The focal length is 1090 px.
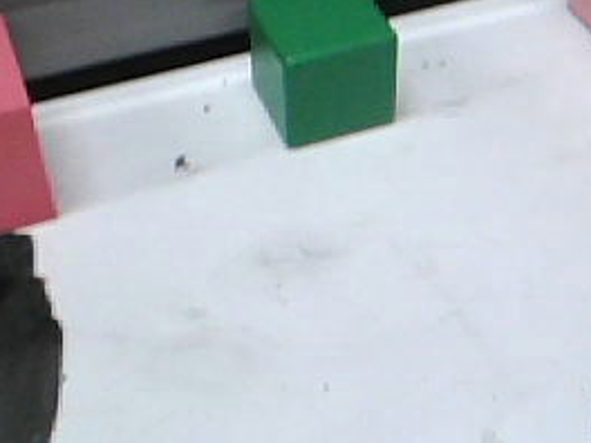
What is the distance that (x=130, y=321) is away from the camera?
1.297 feet

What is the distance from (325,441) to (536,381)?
0.240 ft

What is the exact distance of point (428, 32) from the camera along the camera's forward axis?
0.507 metres

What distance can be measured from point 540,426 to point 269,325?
97mm

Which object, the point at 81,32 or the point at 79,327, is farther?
the point at 81,32

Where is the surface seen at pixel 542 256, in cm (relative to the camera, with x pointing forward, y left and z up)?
(40.9, -9.2, -1.3)

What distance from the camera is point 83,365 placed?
38.3 centimetres

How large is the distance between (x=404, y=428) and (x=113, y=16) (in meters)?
0.213

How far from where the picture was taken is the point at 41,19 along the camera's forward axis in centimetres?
44.8

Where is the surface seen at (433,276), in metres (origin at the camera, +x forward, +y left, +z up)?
(0.405, -0.050, -0.020)

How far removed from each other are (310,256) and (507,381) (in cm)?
8.7

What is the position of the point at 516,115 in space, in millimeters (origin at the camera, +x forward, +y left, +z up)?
(464, -94, 45)

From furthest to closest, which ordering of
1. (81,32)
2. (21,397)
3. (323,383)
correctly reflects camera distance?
(81,32) → (323,383) → (21,397)

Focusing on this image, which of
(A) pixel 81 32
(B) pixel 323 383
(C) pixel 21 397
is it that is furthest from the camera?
(A) pixel 81 32

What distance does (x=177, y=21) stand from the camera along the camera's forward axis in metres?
0.475

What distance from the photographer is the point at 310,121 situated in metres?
0.446

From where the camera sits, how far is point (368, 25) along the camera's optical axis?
0.432 meters

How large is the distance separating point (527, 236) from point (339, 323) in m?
0.082

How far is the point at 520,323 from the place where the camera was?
0.388 m

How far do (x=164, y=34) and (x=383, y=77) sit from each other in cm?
10.3

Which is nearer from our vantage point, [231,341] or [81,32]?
[231,341]

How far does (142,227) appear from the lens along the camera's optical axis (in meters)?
0.427
